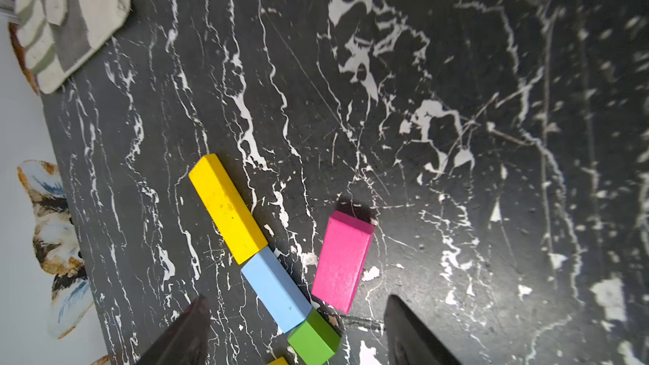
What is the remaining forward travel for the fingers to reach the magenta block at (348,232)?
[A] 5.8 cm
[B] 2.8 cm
A
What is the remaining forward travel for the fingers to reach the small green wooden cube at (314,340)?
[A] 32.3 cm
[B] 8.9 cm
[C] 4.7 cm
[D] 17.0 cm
C
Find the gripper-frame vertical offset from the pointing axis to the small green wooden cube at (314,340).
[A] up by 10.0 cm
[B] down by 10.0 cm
B
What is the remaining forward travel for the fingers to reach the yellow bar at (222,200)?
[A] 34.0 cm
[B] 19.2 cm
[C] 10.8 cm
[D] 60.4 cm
C
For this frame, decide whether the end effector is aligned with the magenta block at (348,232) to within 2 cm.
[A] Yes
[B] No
B
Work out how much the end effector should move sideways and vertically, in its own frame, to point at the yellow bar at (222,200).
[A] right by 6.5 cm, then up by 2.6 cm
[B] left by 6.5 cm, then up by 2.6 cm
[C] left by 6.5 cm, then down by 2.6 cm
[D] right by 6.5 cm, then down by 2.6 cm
C
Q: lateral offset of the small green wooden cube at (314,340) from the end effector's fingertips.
right by 1.1 cm
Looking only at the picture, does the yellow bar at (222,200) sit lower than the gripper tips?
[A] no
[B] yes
A
